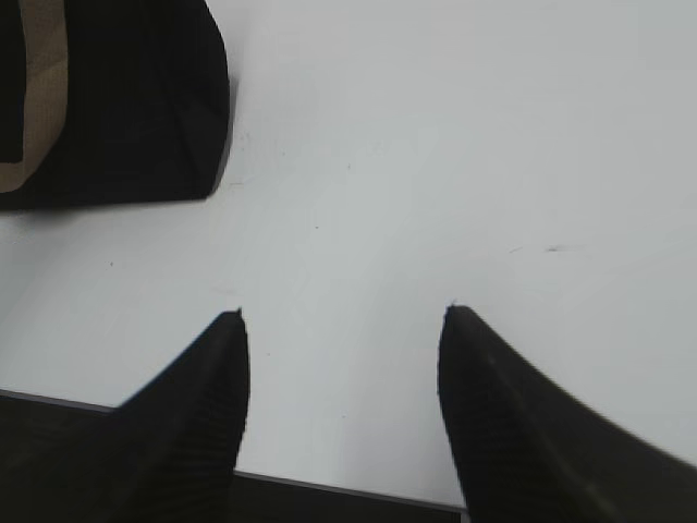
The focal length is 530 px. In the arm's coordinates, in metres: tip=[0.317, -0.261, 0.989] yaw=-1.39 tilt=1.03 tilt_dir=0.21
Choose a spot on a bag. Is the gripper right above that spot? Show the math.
Bag: pixel (144, 136)
Going straight down, the gripper lands at: (356, 505)
Gap right in the image ≈ -0.142 m
Gap up in the image ≈ 0.226 m
Image right, in the arm's axes = (cos(yaw), sin(yaw)) = (cos(-1.39), sin(-1.39)) = (0.180, -0.984)
Image up, in the arm's axes = (-sin(yaw), cos(yaw)) = (0.984, 0.180)
Move = gap right × image right + gap up × image up = -0.142 × (0.180, -0.984) + 0.226 × (0.984, 0.180) = (0.197, 0.180) m
Target = tip + move = (0.317, -0.261) + (0.197, 0.180) = (0.514, -0.081) m
Distance to move = √(0.197² + 0.180²) = 0.267 m
Lined up (within 0.02 m)? 0.267 ≥ 0.02, so no
